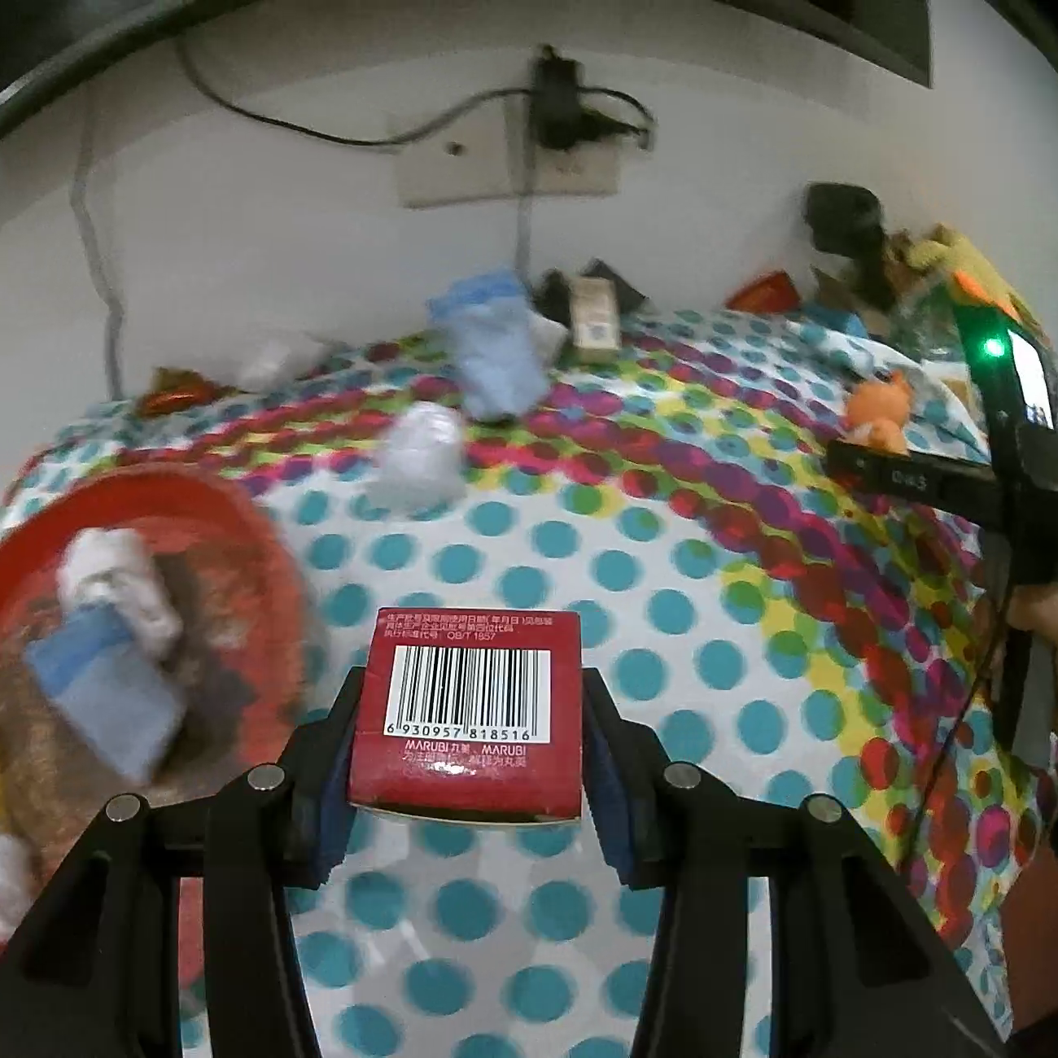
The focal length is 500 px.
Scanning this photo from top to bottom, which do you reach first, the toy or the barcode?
The toy
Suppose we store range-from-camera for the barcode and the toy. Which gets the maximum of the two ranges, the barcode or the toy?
The toy
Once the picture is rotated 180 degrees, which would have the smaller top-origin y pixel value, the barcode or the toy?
The barcode
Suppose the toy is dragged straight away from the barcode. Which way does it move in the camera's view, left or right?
Right
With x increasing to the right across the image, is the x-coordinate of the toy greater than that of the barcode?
Yes
